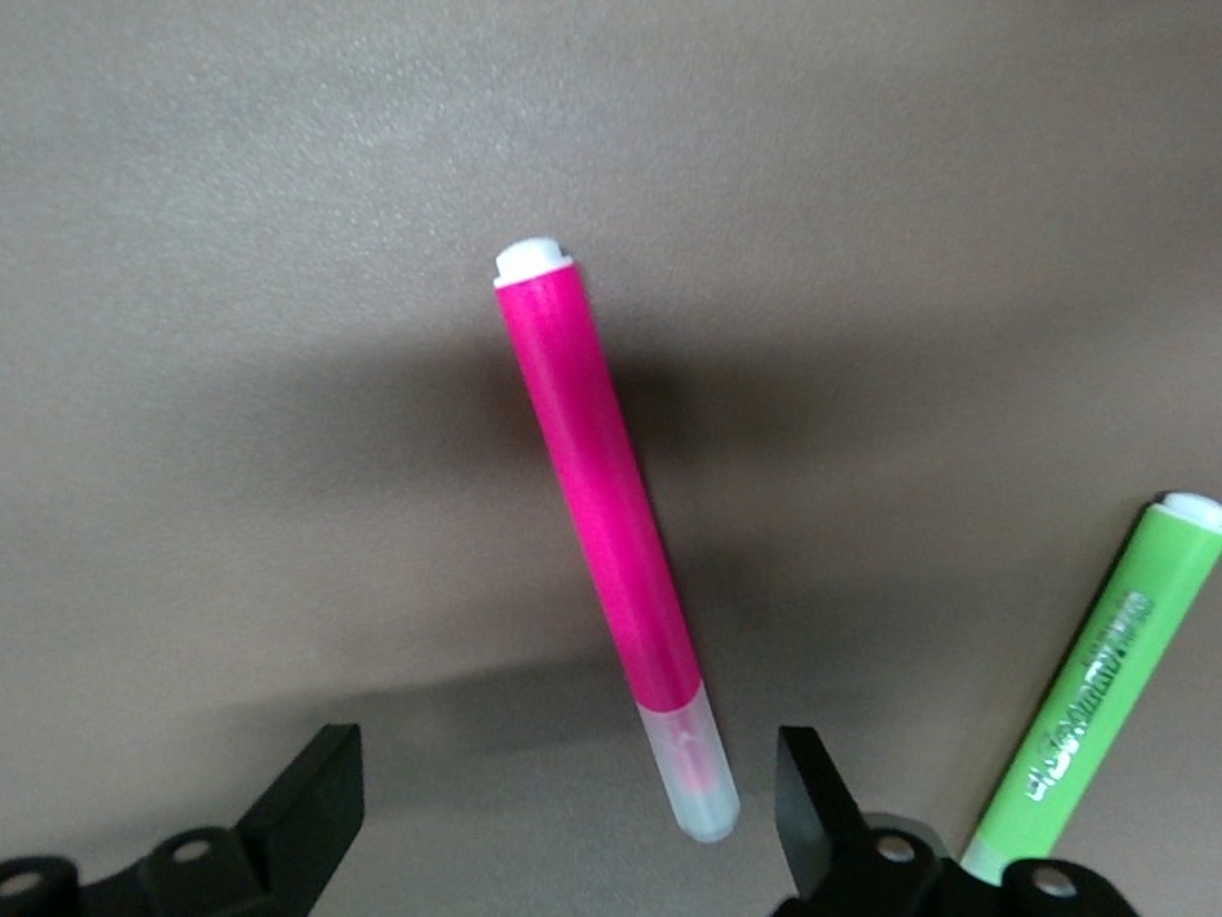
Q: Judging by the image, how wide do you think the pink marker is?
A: ~1.5 cm.
